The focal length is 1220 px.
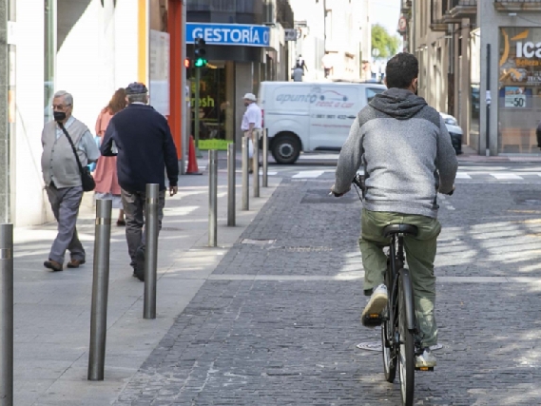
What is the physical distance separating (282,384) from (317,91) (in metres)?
23.5

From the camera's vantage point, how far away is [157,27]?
23.1 metres

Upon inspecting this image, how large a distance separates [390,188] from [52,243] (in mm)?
6538

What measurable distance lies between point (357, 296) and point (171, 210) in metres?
7.78

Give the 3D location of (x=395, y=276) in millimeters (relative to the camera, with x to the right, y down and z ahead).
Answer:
(641, 377, 6275)

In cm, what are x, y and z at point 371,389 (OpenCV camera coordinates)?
(54, 99, 649)

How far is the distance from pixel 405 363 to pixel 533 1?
3089 centimetres

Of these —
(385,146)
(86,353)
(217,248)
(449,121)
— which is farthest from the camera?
(449,121)

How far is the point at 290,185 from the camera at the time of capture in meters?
22.8

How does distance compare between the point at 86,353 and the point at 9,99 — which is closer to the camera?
the point at 86,353

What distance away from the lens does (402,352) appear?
19.9 ft

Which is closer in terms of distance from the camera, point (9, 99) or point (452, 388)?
point (452, 388)

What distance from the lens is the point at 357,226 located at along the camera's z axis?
15434 mm

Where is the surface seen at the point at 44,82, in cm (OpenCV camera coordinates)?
(-283, -151, 1525)

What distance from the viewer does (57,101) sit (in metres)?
10.8

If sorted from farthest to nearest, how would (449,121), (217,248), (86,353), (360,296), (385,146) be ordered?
(449,121), (217,248), (360,296), (86,353), (385,146)

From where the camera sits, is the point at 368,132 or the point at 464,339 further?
the point at 464,339

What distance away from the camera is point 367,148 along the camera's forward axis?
623 cm

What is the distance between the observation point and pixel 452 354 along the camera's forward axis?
7418 mm

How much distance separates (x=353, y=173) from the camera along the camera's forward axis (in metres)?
6.35

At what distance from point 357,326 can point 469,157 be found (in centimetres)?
2710

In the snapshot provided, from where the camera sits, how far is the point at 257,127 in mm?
26736

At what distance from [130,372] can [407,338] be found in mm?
1791
